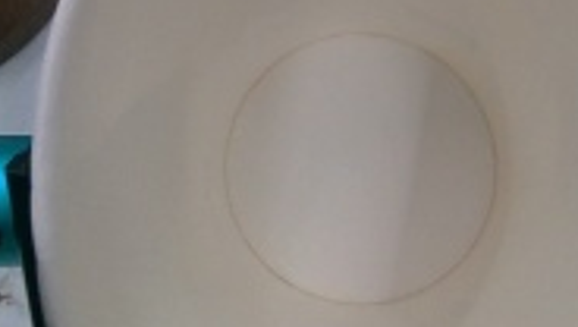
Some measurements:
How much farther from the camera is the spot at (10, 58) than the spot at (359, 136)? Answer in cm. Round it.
~8 cm.

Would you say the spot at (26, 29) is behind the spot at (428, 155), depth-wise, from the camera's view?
Yes.

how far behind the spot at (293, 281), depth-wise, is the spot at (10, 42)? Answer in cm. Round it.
~7 cm.

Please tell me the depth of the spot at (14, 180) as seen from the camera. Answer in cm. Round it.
~8 cm.

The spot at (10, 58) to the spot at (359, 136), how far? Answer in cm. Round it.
~12 cm.

